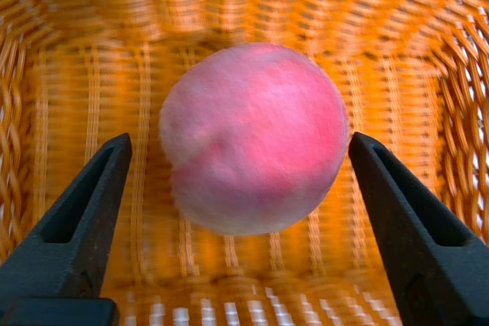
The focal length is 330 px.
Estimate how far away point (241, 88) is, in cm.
11.1
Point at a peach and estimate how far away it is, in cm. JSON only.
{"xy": [254, 126], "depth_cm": 10.8}
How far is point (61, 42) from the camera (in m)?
0.16
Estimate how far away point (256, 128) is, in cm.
10.8
